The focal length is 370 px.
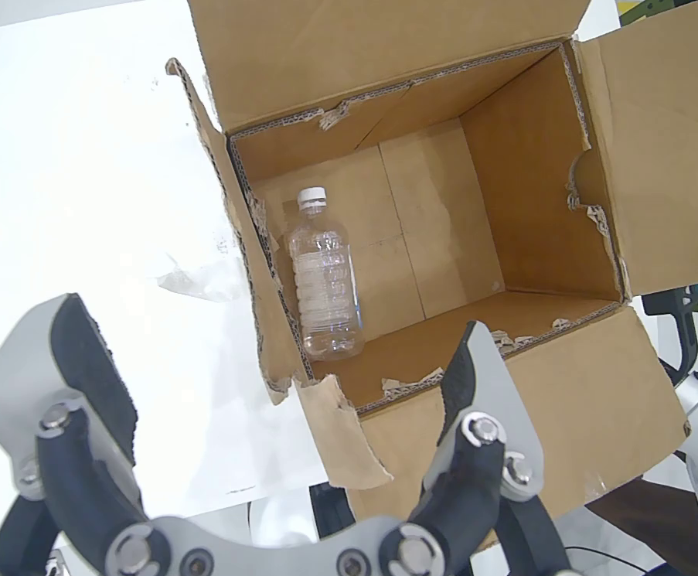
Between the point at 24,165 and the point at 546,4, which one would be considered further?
the point at 24,165

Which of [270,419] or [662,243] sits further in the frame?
[270,419]

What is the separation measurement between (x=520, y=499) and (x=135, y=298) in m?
0.41

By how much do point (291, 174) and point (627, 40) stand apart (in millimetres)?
316

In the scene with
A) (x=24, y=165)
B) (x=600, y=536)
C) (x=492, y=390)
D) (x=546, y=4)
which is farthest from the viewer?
(x=600, y=536)

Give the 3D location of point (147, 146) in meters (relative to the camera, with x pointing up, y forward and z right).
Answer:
(0.159, 0.380, -0.221)

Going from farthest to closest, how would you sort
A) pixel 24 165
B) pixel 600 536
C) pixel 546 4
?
1. pixel 600 536
2. pixel 24 165
3. pixel 546 4

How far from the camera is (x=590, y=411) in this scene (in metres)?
0.32

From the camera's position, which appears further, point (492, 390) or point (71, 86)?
point (71, 86)

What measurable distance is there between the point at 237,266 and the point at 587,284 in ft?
1.18

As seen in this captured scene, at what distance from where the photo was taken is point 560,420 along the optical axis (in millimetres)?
315

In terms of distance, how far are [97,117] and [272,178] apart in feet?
0.67

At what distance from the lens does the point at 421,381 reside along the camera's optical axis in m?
0.32

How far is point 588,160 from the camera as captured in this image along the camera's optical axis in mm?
362

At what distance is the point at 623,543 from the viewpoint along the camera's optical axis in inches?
56.14

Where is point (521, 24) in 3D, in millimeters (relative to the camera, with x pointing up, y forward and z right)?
(197, 297, 128)

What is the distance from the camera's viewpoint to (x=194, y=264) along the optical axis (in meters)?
0.40

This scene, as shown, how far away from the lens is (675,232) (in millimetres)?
349

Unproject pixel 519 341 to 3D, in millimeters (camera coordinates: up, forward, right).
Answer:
(-46, 340, 144)

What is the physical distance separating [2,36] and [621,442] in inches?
28.11

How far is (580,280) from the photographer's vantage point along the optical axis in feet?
1.32

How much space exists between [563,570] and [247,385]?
1.277 feet

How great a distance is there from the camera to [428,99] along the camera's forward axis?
35.7 cm
